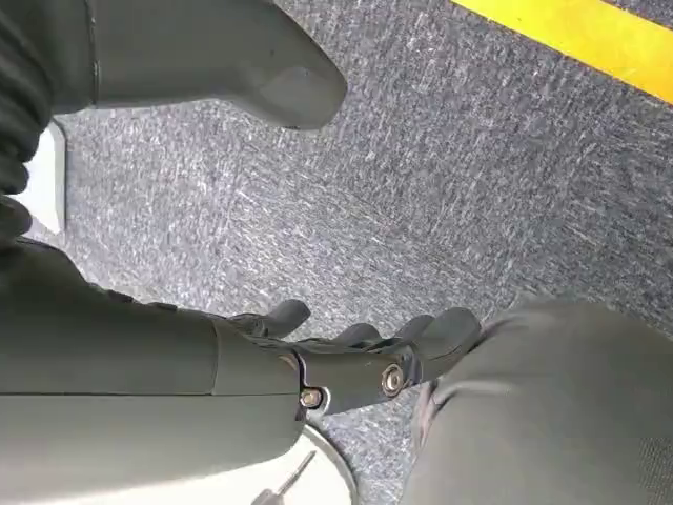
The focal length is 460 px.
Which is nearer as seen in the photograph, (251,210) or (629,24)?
(629,24)

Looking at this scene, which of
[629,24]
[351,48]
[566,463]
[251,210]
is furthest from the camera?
[251,210]

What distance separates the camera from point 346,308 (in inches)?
33.61

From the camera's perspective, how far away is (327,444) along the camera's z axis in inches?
38.88

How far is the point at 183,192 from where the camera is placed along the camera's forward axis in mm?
976

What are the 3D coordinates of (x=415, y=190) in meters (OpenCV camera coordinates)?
(0.122, -0.094, 0.693)

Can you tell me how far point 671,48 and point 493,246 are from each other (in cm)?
31.0

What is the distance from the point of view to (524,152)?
59.2 centimetres

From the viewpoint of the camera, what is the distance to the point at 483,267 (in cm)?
68.0

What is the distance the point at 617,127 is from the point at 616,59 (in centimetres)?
7.7

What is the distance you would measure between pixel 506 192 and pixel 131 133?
0.789 m

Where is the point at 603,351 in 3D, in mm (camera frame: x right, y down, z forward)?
(133, 50, 221)

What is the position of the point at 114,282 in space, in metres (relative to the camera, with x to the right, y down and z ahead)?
(-0.608, 0.082, 1.264)

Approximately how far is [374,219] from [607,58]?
1.262ft

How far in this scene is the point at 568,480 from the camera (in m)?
0.189

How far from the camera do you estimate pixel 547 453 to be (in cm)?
19.9

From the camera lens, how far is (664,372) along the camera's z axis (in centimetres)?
21.1

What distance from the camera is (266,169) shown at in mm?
834

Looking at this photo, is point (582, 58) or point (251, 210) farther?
point (251, 210)

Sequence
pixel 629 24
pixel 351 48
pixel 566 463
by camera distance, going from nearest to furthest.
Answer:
pixel 566 463 < pixel 629 24 < pixel 351 48

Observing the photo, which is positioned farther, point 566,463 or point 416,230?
point 416,230

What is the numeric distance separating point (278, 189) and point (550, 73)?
48.1cm

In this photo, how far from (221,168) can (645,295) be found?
73.3cm
